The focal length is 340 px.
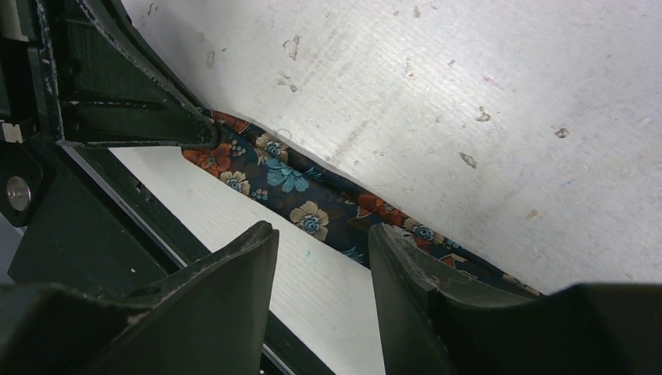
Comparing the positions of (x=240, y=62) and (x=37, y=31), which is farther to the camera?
(x=240, y=62)

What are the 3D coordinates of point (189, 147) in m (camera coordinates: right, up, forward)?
(-0.091, 0.026, 0.222)

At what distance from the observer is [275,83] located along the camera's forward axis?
212 mm

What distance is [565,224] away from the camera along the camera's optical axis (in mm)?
169

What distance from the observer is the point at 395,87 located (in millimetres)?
189

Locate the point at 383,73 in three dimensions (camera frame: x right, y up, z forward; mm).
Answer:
(31, 64, 190)

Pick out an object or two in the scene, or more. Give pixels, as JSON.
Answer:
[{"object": "tie", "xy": [300, 191]}]

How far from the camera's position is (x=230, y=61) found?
0.725 feet

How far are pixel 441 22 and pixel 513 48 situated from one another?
0.038 meters

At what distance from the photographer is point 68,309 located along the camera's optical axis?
0.118 ft

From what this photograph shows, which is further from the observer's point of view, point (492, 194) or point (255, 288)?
point (492, 194)

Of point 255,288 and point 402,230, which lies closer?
point 255,288

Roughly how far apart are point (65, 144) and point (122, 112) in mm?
34

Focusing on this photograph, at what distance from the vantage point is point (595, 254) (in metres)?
0.166

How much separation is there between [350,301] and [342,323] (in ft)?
0.055

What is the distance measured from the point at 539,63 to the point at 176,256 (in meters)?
0.261

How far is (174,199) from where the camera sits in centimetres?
24.8

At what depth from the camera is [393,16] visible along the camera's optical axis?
185 millimetres
